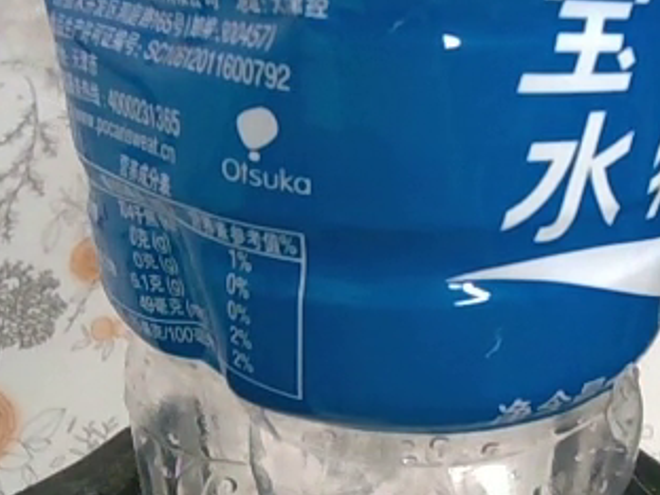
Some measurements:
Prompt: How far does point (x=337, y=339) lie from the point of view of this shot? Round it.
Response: 3 in.

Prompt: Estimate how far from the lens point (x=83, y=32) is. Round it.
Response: 3 in.

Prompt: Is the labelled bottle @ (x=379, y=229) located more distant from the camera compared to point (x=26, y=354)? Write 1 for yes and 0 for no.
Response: 0

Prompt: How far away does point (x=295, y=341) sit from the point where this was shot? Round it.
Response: 3 in.

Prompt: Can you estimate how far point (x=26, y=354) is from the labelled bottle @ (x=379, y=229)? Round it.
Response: 16 in.

